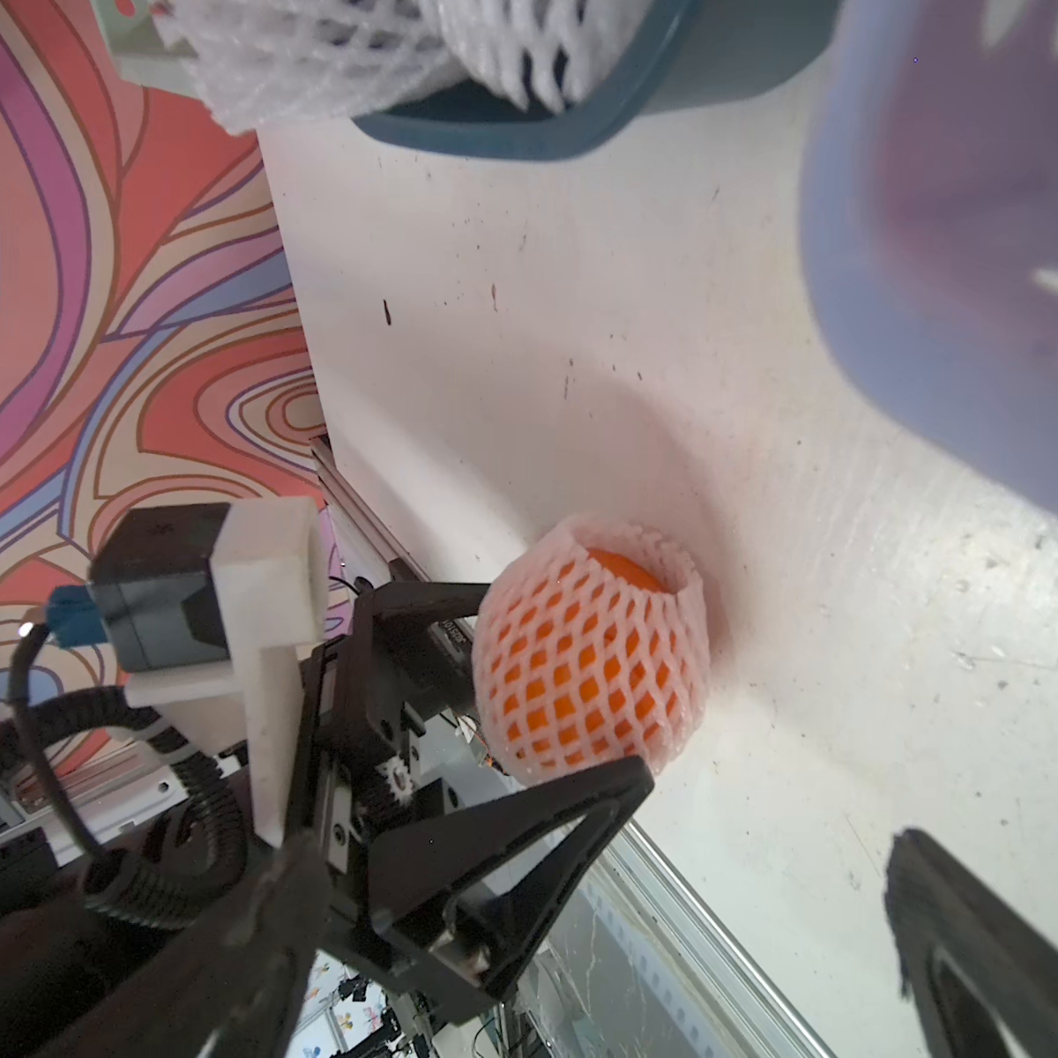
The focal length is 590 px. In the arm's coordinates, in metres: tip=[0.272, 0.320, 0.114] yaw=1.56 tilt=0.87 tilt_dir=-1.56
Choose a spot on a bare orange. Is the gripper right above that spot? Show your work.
Bare orange: pixel (619, 569)
Where the gripper would land: (920, 613)
Offset right in the picture ≈ -0.088 m
Offset up in the picture ≈ -0.018 m (measured parallel to the ground, though from here the point appears above the landing spot)
Picture right, in the arm's axes = (cos(yaw), sin(yaw)) = (cos(1.56), sin(1.56)) = (0.011, 1.000)
Picture up, in the arm's axes = (-sin(yaw), cos(yaw)) = (-1.000, 0.011)
Move = offset right * picture right + offset up * picture up = -0.088 * (0.011, 1.000) + (-0.018) * (-1.000, 0.011) = (0.017, -0.088) m
Target = tip + move = (0.272, 0.320) + (0.017, -0.088) = (0.289, 0.232) m
Distance to move = sqrt(0.017^2 + (-0.088)^2) = 0.090 m
Lined up (within 0.02 m)? 0.090 >= 0.02, so no
